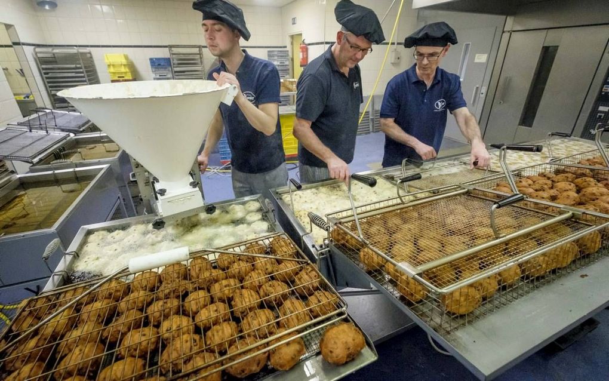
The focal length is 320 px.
Input: The man wearing black cap at (427, 103) — how wide is it in reality (meters)? Digits only.
Output: 0.51
Input: In this image, which is closer: the black rubber grip at (520, 147) or the white funnel?
Output: white funnel
Input: What's the span of the black chef cap at (431, 36) along its longest direction (meters)? Digits only.
Output: 0.28
Input: what is distance of the navy blue polo shirt at (241, 129) to the camera
Measure in meters. Digits only.
Output: 1.68
